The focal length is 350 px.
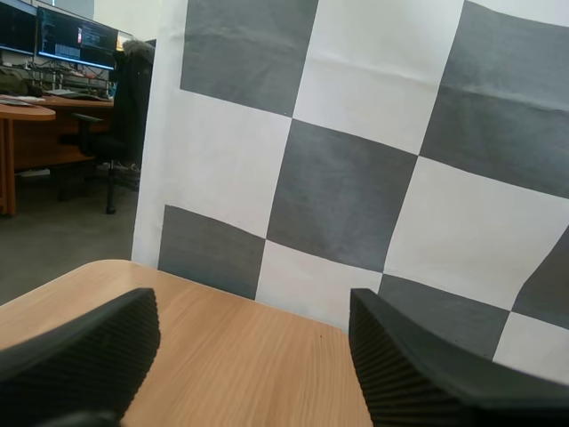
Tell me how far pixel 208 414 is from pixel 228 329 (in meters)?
0.117

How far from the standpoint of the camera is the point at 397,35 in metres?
0.348

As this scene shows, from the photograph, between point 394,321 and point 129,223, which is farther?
point 129,223

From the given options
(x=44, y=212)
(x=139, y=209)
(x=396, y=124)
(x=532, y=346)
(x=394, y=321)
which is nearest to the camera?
(x=394, y=321)

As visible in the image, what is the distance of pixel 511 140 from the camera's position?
334 millimetres

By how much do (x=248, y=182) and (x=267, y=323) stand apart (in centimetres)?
17.8

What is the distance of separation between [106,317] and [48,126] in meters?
3.063

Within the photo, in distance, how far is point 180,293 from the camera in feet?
1.494

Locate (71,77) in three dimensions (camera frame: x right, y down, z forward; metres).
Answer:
(-1.848, -1.139, 2.884)

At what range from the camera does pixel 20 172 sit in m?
2.468

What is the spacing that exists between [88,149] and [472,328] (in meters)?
2.662

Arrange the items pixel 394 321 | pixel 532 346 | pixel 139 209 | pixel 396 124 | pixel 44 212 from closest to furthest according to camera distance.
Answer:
1. pixel 394 321
2. pixel 396 124
3. pixel 532 346
4. pixel 139 209
5. pixel 44 212

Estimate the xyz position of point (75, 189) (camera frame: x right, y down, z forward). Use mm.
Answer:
(-1842, -196, 2929)

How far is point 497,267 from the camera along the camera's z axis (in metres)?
0.394

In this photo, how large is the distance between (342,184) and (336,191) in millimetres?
11

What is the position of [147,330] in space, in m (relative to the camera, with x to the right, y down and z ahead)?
(-0.047, 0.038, 0.111)

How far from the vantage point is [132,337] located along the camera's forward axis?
3.98 inches

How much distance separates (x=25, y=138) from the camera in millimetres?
2401

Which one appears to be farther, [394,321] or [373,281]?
[373,281]

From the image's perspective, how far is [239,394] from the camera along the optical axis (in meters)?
0.319

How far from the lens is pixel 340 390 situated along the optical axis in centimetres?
35.0

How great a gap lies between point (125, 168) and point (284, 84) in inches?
120.04

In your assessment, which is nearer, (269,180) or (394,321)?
(394,321)
